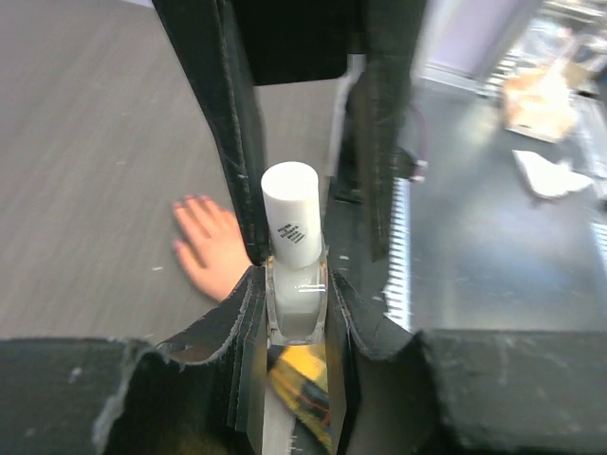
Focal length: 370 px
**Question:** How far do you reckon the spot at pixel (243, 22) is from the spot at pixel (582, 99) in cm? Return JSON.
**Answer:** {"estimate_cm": 98.3}

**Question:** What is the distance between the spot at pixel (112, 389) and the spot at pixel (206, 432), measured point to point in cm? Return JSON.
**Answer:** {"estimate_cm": 3.2}

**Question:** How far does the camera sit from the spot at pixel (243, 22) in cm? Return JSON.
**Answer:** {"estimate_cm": 12.5}

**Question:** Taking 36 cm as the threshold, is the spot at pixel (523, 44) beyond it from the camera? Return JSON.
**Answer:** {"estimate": true}

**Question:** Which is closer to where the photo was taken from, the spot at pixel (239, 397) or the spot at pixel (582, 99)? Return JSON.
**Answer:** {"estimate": "spot at pixel (239, 397)"}

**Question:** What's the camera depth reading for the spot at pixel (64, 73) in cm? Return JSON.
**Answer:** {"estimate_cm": 56.4}

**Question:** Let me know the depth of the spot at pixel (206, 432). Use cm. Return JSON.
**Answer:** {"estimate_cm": 6.1}

